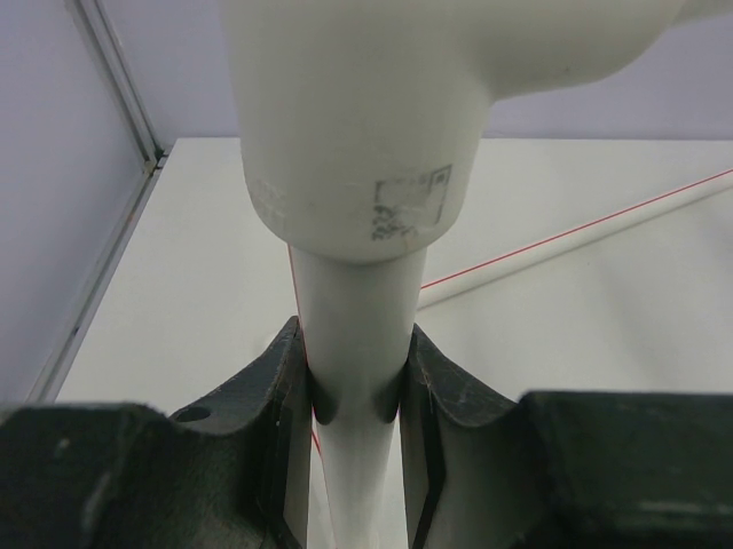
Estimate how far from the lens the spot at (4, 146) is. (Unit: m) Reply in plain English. The z-distance from the camera to the spot at (4, 146) is 0.429 meters.
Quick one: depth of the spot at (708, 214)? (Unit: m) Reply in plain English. From the viewpoint of this photo, the spot at (708, 214) is 0.563 meters away.
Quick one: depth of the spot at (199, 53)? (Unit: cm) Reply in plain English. Relative to the camera, the spot at (199, 53) sits at a depth of 58.1 centimeters.
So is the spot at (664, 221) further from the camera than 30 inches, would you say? no
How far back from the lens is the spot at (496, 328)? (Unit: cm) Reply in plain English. Relative to the camera, the spot at (496, 328) sits at a depth of 45.9 centimeters.
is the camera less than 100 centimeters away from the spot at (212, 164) yes
